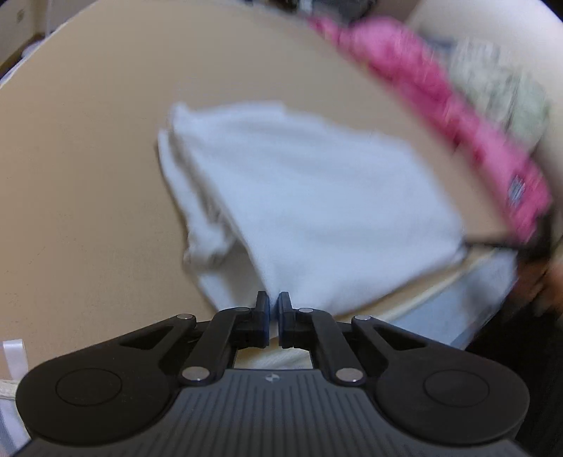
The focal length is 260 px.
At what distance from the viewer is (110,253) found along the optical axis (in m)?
0.168

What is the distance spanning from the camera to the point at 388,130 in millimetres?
565

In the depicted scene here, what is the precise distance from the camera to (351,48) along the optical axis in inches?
42.15

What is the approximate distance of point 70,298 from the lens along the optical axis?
0.449ft

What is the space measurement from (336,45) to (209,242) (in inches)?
53.09

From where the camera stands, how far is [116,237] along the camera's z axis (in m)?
0.177

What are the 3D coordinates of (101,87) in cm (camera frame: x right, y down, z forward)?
(-23.7, -20.2, 25.5)

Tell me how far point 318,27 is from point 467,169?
1.209 metres

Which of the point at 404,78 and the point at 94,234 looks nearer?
the point at 94,234

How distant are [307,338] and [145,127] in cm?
26.8

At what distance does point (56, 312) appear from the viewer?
0.414 feet

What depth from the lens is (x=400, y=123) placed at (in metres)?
0.678

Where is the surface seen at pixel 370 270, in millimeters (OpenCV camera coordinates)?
(86, 32, 229)

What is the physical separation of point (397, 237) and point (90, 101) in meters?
0.406

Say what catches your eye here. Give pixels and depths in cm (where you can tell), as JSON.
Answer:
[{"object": "white garment", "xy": [298, 197]}, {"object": "pink blanket", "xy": [440, 88], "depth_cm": 95.9}]

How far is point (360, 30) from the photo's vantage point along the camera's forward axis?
105.2cm

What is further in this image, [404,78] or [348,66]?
[404,78]

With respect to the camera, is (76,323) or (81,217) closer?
(76,323)
